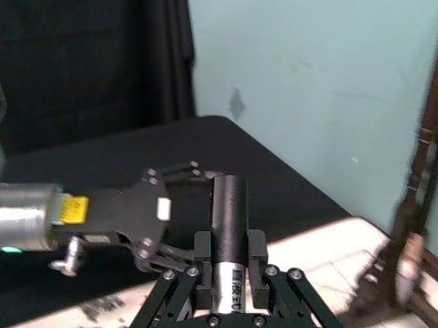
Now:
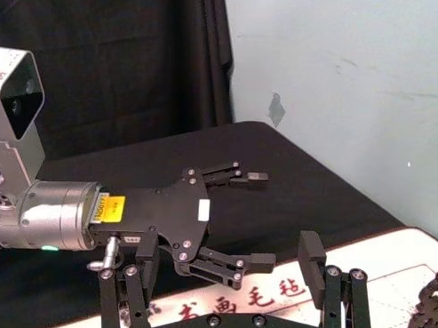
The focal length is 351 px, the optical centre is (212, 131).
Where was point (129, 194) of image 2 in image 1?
[91, 194]
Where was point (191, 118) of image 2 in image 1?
[154, 111]
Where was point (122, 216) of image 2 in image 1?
[84, 216]
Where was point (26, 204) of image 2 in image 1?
out of view
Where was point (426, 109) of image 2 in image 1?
[369, 110]
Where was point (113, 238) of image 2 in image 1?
[75, 238]
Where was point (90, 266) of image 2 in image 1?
[51, 265]
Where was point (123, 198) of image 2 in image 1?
[85, 199]
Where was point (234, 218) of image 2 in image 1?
[194, 211]
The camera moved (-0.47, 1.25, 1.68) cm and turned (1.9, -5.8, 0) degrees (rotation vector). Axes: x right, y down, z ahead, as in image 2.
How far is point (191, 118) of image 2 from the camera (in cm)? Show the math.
Match in image 1: (154, 111)
Lens distortion: small
With the camera's turn undone = (154, 111) rotated by (-1.9, 5.8, 0) degrees = (190, 123)
Shift in y = 123 - 118 = 5 px, too small to triangulate
Depth by eye ≈ 94.7 cm
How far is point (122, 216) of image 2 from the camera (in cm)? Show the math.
Match in image 1: (84, 216)
Lens distortion: small
With the camera's turn undone = (84, 216) rotated by (-1.9, 5.8, 0) degrees = (122, 226)
Shift in y = 226 - 216 = 10 px
Pixels from centre = 226 - 131 = 95 px
Depth = (focal length × move down - pixels from centre × move ahead) / shift = (351 × 1.25 - 95 × 1.68) / 10 = (438.75 - 159.6) / 10 = 279.15 / 10 = 27.9 cm
